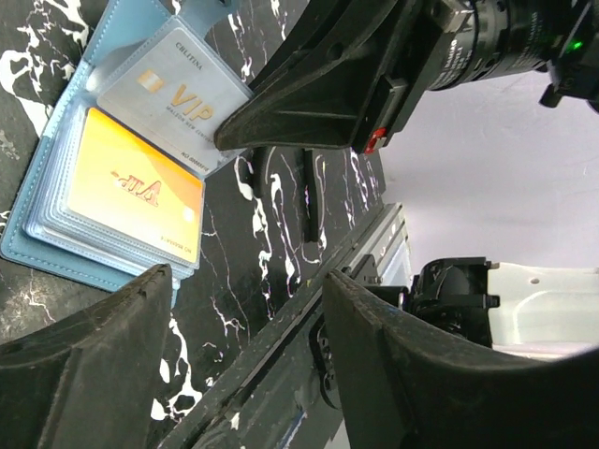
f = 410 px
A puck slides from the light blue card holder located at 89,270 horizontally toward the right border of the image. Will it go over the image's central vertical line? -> yes
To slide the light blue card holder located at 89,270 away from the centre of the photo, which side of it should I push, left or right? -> right
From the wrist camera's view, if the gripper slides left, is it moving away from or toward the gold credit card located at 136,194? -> toward
